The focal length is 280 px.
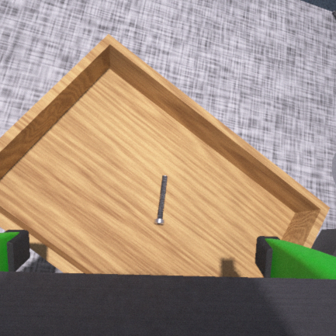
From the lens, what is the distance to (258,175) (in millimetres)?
239

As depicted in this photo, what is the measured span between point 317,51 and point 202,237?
9.54 inches

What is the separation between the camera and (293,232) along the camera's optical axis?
235mm

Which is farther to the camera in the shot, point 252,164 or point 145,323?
point 252,164

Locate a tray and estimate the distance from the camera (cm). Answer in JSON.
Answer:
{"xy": [115, 172], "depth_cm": 22.4}

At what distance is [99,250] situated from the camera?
0.681ft

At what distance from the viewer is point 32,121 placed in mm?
190

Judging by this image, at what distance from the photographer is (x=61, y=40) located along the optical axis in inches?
9.59

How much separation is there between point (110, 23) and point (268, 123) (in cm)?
17.3

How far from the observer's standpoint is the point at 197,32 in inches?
10.96

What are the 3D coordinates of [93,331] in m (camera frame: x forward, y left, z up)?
(0.041, 0.011, -0.023)

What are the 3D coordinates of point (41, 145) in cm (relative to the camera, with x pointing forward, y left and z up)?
(21.6, 9.6, 1.7)

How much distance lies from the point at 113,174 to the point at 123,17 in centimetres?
14.9

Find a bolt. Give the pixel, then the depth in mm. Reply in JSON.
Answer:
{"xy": [161, 201], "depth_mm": 221}

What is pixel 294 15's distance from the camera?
1.033 feet

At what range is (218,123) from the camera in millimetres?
220

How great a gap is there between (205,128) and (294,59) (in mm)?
149
